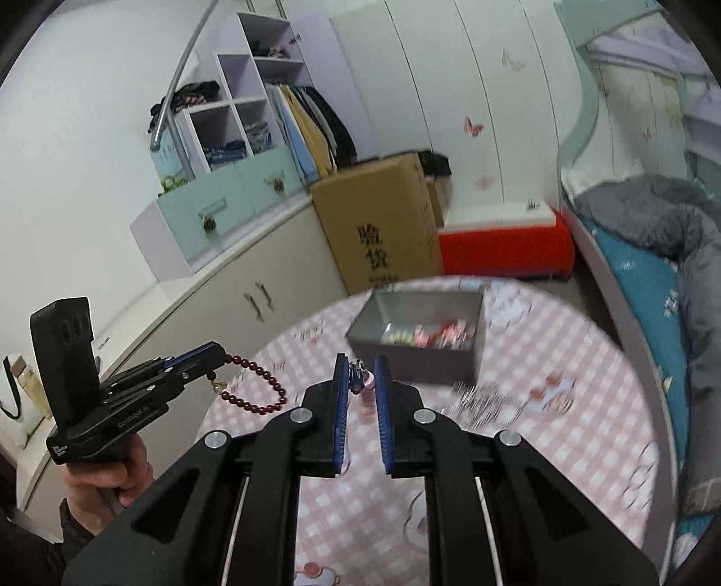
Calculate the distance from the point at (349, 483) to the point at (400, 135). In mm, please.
1731
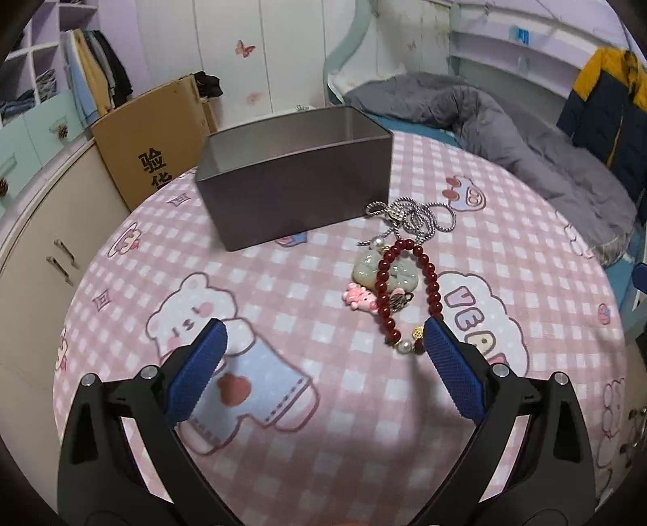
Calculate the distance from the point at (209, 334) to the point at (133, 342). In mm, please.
104
